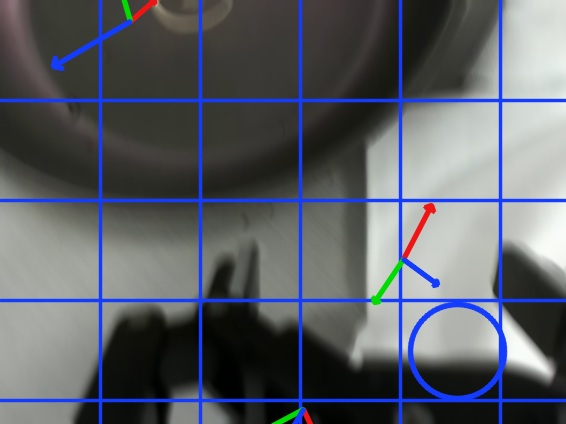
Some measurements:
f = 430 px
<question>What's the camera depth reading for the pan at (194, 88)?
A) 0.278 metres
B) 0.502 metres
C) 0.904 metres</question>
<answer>A</answer>
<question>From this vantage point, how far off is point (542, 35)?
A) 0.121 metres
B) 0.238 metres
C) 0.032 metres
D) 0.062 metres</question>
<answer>B</answer>
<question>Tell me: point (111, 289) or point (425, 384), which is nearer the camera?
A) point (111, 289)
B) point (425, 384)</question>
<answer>B</answer>
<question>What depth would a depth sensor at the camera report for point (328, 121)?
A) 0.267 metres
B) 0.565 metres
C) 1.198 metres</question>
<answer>A</answer>
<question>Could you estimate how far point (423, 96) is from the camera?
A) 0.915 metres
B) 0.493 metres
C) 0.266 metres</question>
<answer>C</answer>
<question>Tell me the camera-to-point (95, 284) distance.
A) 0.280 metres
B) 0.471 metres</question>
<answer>A</answer>
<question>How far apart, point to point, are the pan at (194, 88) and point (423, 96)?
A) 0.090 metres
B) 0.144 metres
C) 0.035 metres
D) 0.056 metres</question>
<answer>B</answer>
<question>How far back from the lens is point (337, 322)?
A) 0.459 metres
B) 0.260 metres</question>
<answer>B</answer>
